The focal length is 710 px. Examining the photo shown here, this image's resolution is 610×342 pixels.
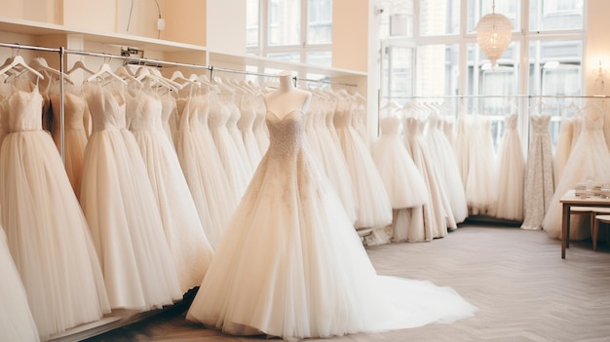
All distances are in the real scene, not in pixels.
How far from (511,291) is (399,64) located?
5.11 m

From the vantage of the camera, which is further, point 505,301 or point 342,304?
point 505,301

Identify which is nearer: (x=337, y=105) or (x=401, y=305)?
(x=401, y=305)

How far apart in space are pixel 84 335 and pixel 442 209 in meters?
5.15

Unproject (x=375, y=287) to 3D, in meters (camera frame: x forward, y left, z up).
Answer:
(4.45, -0.45, -0.74)

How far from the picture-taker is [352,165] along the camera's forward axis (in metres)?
7.17

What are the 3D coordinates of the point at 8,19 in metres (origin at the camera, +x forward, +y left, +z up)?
(3.73, 1.57, 0.80)

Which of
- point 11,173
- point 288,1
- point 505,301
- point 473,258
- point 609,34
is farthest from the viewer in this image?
point 288,1

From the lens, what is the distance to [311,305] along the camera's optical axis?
4.11 metres

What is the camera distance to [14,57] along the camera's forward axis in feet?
12.7

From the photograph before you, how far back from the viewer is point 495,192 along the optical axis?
911 cm

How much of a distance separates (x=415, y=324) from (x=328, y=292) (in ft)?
2.30

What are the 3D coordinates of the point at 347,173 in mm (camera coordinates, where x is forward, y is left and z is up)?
(6918, -416, -29)

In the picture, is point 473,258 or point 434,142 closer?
point 473,258

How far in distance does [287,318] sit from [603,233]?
519 cm

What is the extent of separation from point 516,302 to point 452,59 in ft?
18.0

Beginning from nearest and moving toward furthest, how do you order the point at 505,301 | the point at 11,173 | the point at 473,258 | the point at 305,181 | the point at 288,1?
the point at 11,173
the point at 305,181
the point at 505,301
the point at 473,258
the point at 288,1

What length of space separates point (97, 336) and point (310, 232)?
1.40 meters

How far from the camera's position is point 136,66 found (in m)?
4.97

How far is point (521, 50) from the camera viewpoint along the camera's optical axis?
9.45m

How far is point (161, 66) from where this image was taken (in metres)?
5.69

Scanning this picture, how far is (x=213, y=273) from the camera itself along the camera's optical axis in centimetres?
429

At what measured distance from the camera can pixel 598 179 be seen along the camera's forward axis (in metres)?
7.89
